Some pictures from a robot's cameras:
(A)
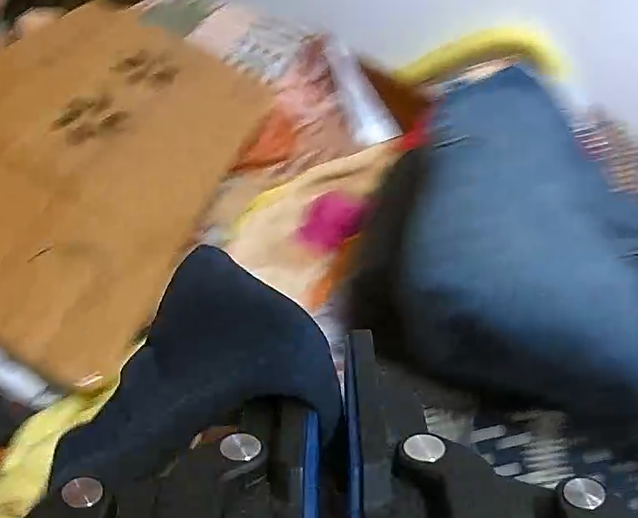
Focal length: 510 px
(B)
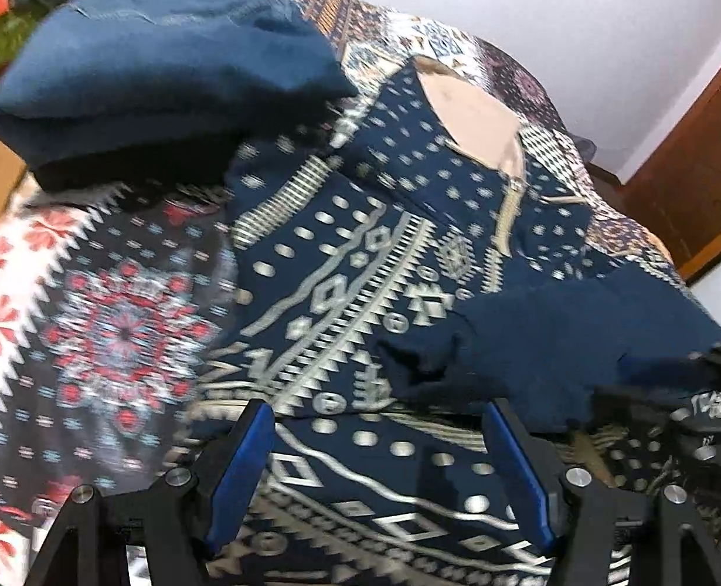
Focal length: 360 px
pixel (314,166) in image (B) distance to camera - 22.6 centimetres
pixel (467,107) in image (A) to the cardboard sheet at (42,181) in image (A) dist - 37.5 centimetres
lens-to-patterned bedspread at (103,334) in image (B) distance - 16.4 centimetres
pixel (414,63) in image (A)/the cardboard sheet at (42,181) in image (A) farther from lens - Pixel (414,63) in image (A)
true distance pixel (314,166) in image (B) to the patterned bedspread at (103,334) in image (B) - 16.6 centimetres
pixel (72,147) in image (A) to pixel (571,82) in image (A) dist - 129.8 centimetres
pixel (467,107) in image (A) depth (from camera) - 31.6 centimetres
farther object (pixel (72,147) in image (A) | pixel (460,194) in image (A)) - Pixel (72,147) in image (A)
